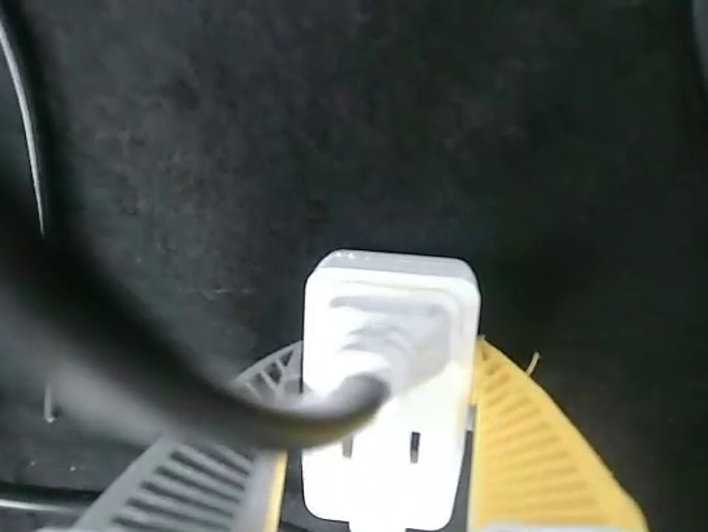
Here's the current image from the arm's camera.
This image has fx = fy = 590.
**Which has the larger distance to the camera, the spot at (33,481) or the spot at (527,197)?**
That's the spot at (33,481).

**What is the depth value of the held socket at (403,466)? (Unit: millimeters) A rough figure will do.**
Estimated at 110 mm.

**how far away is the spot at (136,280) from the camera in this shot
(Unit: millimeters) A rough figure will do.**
Roughly 130 mm from the viewpoint.

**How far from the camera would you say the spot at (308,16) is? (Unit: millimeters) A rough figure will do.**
It's about 111 mm away.

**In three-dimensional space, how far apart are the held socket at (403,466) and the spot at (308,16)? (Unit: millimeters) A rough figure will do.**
Straight line: 86 mm.

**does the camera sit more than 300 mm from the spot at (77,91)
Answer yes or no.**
no

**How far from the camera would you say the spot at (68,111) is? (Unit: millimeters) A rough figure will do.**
122 mm from the camera.

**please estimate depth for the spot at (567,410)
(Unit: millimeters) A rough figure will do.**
The spot at (567,410) sits about 125 mm away.

